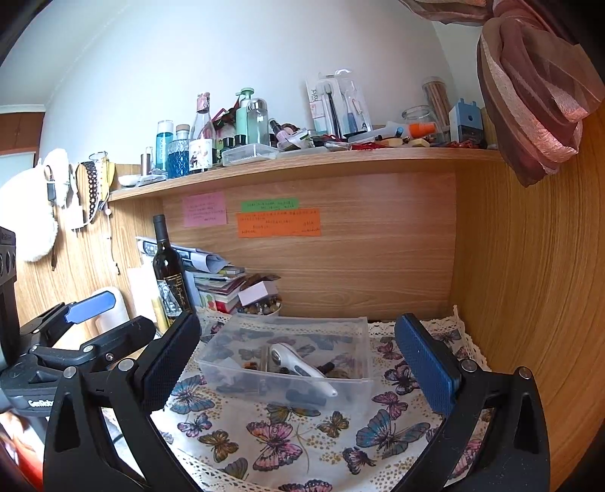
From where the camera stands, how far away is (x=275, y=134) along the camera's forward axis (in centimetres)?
41.2

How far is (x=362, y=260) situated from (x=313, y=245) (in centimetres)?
11.6

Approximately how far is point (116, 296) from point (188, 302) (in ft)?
0.567

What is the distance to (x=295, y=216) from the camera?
52.8 centimetres

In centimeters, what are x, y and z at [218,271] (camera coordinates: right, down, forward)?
(-18.9, 5.0, 54.4)

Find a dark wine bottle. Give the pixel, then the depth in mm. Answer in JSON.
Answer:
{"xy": [170, 276], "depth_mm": 431}

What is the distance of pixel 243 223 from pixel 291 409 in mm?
429

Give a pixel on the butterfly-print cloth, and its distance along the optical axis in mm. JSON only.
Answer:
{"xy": [287, 432], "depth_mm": 241}

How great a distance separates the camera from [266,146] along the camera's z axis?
29.0 cm

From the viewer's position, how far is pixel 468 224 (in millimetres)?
365

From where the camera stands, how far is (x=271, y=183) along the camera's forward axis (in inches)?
20.49

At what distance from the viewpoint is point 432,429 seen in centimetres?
18.5

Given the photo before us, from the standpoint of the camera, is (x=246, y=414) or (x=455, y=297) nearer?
(x=246, y=414)

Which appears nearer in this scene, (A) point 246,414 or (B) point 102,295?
(B) point 102,295

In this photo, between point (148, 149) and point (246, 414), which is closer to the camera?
point (246, 414)

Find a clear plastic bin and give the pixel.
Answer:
[226,374]

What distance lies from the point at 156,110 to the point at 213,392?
809 millimetres

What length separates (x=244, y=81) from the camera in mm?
490

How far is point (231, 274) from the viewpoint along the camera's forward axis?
1.763ft

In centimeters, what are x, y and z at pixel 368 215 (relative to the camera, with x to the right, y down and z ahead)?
(15.7, -7.6, 48.5)
